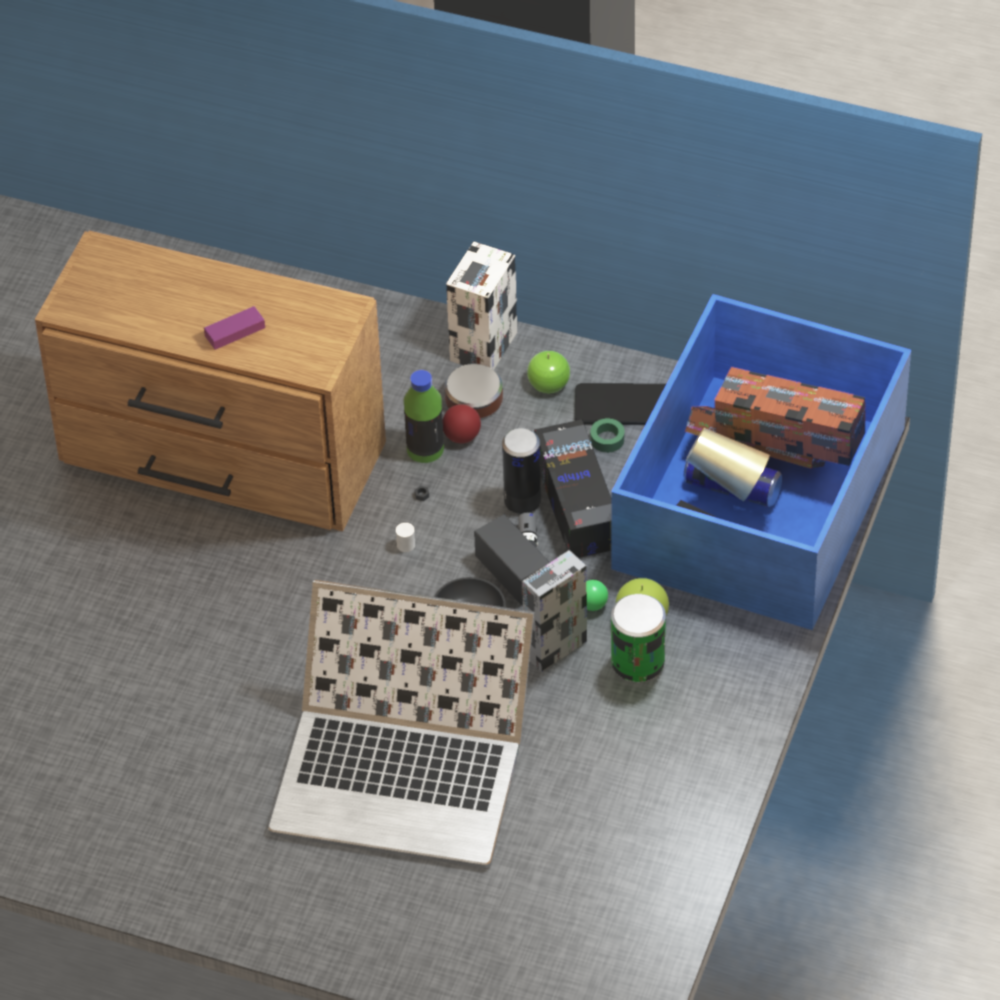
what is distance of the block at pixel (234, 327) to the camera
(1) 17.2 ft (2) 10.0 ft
1
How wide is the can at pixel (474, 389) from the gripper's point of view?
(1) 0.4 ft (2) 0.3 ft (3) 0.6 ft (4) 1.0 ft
2
